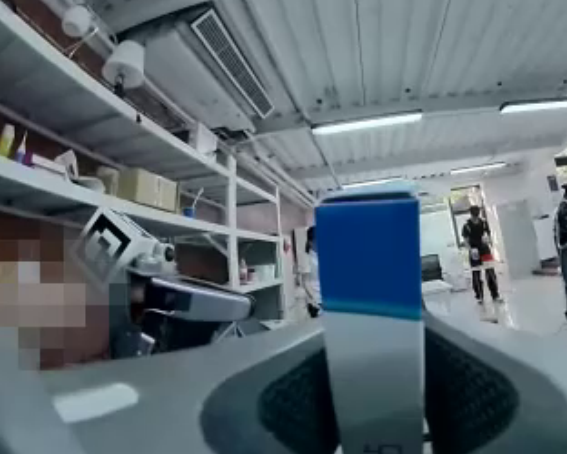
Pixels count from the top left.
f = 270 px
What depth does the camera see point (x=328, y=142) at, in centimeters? Approx. 382.1 centimeters
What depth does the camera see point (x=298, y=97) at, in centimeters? Approx. 258.5 centimeters
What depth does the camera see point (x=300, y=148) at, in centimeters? Approx. 405.6 centimeters
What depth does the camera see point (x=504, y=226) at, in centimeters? Approx. 422.6 centimeters
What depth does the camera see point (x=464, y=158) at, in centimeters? Approx. 378.2 centimeters
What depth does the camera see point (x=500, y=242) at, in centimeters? Approx. 421.8 centimeters
